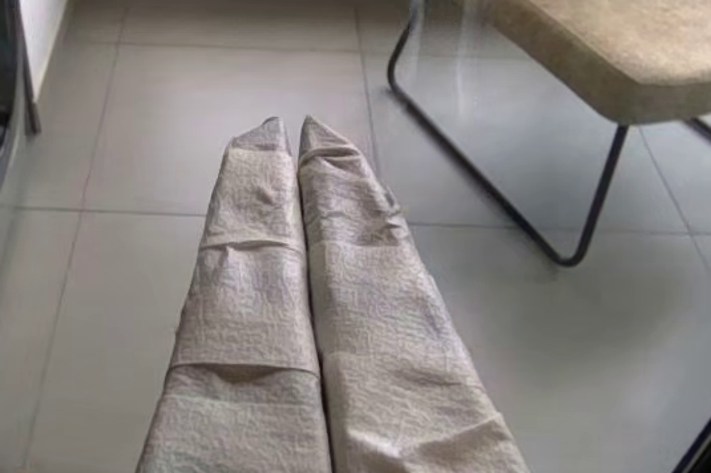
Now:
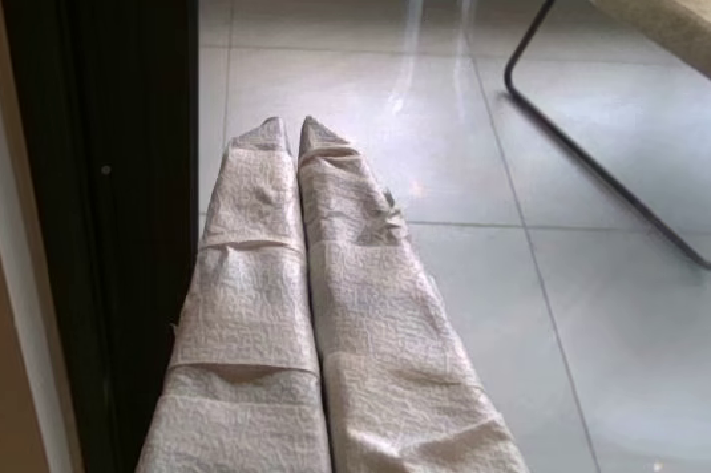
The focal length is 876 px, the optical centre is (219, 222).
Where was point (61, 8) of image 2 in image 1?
out of view
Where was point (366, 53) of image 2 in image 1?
[251, 50]
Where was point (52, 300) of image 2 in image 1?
out of view
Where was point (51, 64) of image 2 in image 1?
out of view
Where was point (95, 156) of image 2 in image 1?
out of view
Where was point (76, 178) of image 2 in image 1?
out of view
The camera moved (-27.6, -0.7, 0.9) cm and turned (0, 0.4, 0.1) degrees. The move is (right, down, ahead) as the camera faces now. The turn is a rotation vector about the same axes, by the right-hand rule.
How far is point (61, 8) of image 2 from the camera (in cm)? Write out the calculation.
Match in image 1: out of view, so can't triangulate
Depth ~ 55.3 cm
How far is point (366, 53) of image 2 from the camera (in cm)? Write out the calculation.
Match in image 1: (251, 50)
Lens distortion: small
Corrected for the turn = (251, 50) rotated by (0, -0.4, -0.1) degrees = (245, 50)
Shift in x = 245 - 366 = -121 px
Pixels from centre = 245 - 219 = 26 px
Depth = (focal length * move right - pixels from centre * move ahead) / shift = (876 * (-27.6) - 26 * 0.9) / (-121) = (-24177.6 - 23.4) / (-121) = -24201 / (-121) = 200.0 cm
